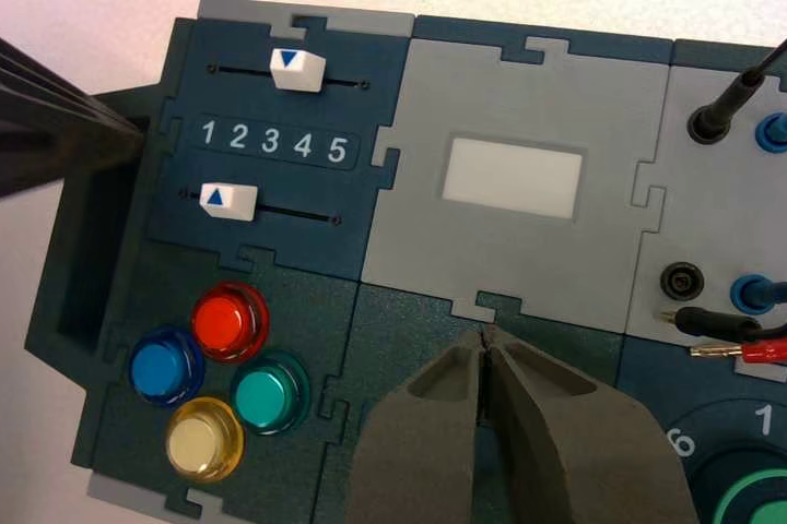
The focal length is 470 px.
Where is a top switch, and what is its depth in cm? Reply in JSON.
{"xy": [298, 68], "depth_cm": 17.4}
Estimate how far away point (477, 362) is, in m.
0.11
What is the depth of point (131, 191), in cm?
20.0
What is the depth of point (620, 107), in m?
0.17
